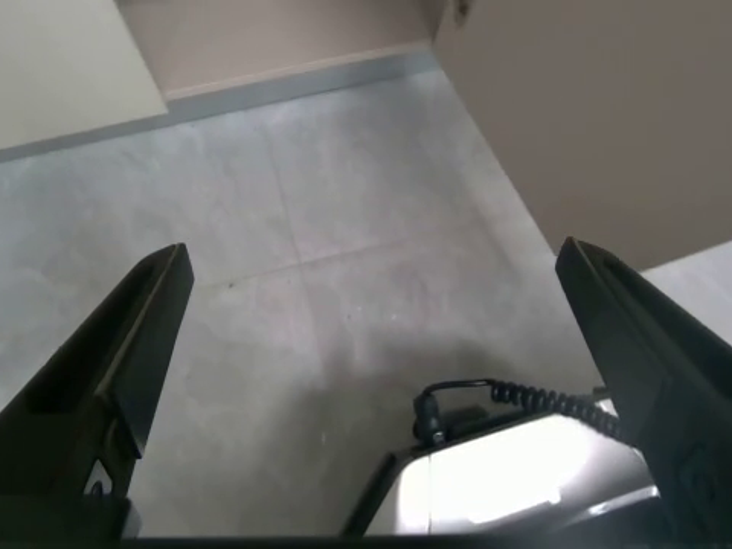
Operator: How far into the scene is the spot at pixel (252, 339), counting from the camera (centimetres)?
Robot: Around 68.9 centimetres.
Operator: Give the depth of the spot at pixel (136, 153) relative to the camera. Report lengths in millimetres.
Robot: Depth: 729 millimetres.
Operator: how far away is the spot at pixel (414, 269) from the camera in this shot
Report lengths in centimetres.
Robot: Somewhere near 74.2 centimetres.
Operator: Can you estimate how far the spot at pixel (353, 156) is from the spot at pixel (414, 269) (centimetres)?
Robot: It comes to 19.8 centimetres.
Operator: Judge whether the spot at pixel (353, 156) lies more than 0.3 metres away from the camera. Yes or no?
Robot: yes
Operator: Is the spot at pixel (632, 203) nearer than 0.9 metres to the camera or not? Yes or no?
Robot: yes
